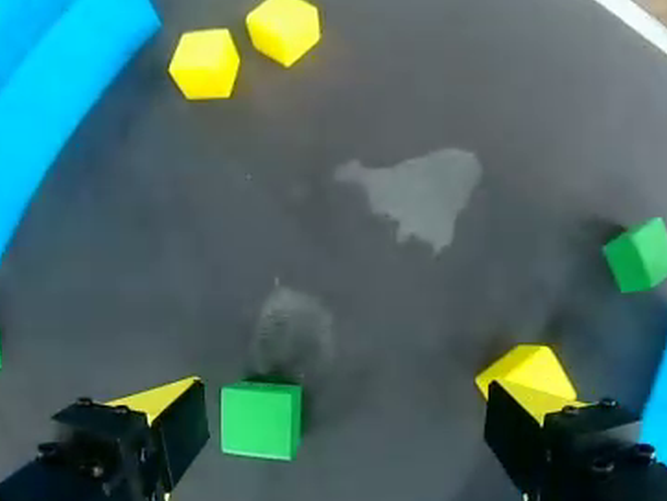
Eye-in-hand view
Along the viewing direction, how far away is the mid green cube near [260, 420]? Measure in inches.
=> 5.5 inches
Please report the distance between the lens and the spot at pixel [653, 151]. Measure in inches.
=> 7.3 inches
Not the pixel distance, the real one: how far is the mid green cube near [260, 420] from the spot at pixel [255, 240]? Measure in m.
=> 0.088 metres
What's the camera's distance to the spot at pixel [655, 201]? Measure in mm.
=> 179 millimetres
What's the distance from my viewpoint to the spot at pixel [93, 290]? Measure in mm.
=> 193 millimetres
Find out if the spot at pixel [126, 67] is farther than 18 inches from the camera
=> nope
